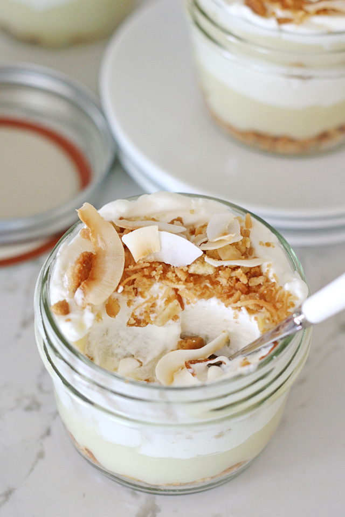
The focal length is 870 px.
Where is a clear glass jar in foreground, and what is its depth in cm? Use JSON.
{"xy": [166, 414], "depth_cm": 24.6}
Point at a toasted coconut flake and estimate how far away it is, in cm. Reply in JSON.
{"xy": [101, 259], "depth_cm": 26.8}
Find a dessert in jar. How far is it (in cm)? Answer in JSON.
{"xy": [168, 339], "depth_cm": 28.0}
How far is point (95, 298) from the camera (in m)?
0.260
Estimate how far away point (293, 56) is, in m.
0.338
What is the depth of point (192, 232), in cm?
28.2
